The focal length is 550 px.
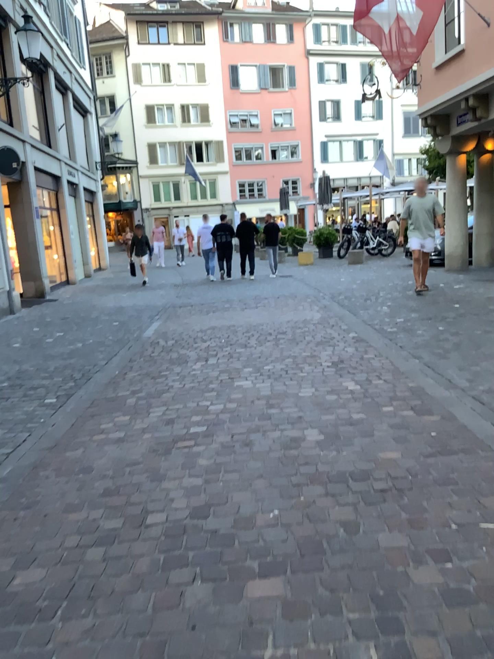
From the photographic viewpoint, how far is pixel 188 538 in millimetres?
2252

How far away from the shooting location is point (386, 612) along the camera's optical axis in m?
1.72

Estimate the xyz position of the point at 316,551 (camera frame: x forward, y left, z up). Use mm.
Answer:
(2082, -268, -868)

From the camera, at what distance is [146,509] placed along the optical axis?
2.53 m

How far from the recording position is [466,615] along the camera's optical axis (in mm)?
1688

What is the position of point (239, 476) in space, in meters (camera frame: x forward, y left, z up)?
(2.78, 0.03, -0.78)

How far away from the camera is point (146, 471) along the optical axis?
296cm

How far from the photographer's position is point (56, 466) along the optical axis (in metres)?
3.19

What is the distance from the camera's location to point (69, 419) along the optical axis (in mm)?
3992

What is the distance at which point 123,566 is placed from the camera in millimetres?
2098

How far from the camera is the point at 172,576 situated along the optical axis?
200 centimetres

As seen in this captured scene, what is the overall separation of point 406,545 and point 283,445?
1135mm

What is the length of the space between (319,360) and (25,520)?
9.66ft

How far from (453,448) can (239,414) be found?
138 cm

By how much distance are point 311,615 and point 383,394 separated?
2.35m

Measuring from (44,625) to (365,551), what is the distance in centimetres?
115

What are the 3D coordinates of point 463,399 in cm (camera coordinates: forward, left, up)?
(376, -149, -53)
